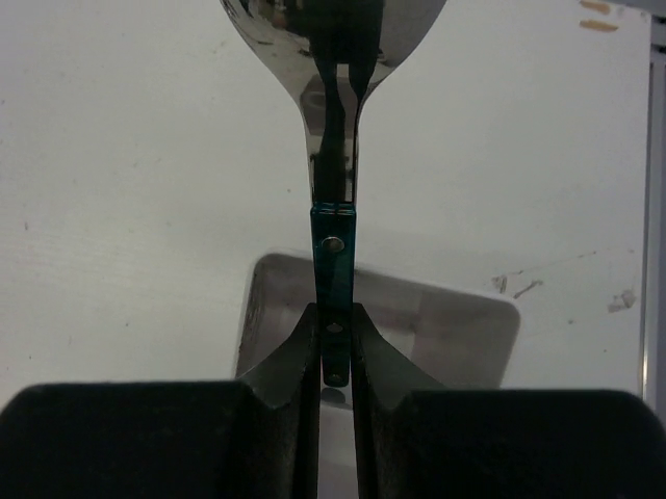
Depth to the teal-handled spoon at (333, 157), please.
9.5 centimetres
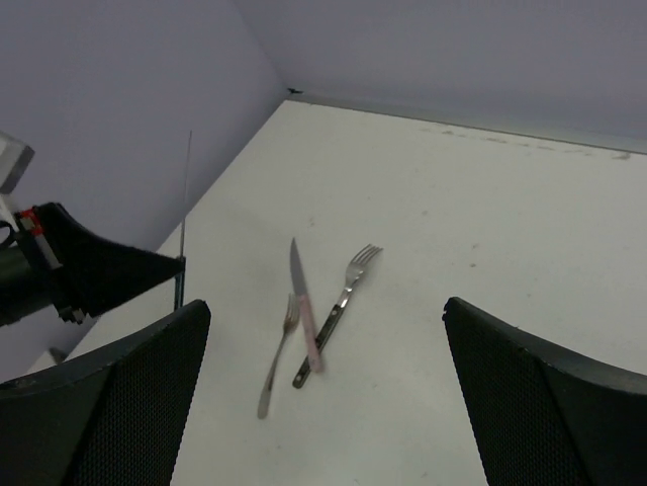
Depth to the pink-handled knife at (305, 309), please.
53.6 centimetres
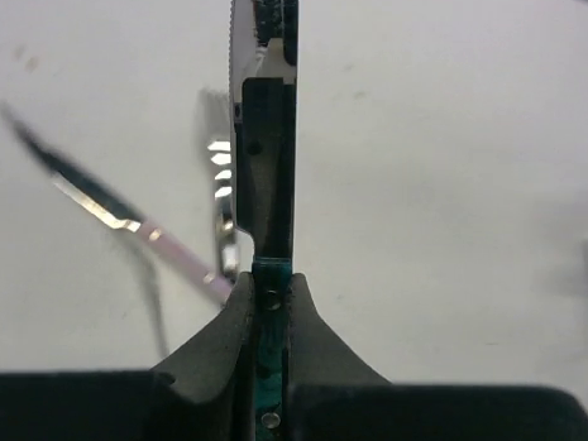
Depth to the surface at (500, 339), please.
44.5 centimetres
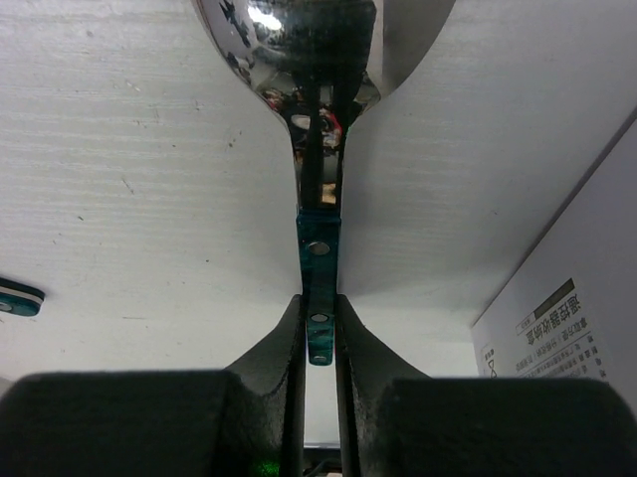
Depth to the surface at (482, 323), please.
15.9 centimetres
